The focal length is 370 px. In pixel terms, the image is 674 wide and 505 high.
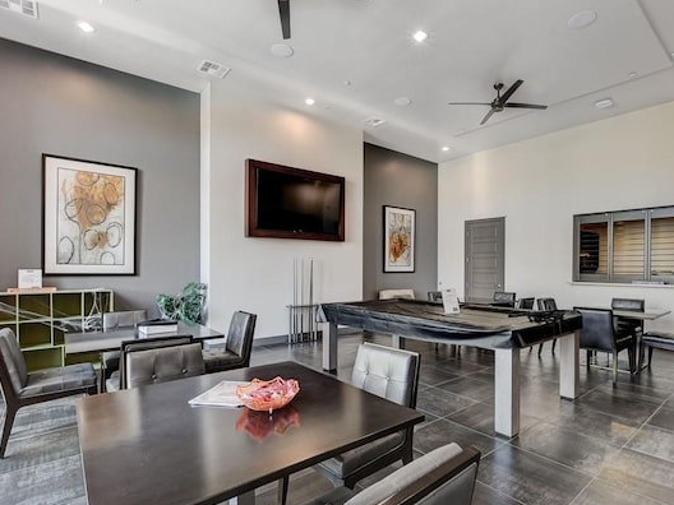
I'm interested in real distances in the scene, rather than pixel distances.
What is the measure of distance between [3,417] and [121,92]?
4272 millimetres

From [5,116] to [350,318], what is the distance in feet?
15.9

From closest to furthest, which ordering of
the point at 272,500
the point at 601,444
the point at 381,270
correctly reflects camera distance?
the point at 272,500
the point at 601,444
the point at 381,270

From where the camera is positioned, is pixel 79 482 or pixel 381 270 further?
pixel 381 270

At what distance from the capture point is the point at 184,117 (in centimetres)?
600

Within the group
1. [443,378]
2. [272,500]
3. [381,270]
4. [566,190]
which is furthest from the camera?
[381,270]

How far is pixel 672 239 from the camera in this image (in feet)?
18.9

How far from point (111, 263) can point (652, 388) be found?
7.00 meters

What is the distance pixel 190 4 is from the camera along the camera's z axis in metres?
4.12

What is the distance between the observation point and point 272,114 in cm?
644

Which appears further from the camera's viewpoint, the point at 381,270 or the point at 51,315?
the point at 381,270

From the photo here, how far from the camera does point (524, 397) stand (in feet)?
12.3

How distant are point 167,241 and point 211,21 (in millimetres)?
3092

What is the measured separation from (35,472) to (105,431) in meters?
1.82

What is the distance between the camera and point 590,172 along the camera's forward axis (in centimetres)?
673

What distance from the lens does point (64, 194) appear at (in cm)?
507

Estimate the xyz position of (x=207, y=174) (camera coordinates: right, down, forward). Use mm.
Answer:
(-1983, -1216, 5886)

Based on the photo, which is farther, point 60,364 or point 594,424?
point 60,364

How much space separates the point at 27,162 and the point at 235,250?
2722 mm

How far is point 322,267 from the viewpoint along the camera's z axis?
702 cm

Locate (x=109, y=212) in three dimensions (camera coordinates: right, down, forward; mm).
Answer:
(-3127, -552, 5348)

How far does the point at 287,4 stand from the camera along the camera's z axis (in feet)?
12.0

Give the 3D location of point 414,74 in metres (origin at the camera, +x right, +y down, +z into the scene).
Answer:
(1.15, -2.60, 5.32)
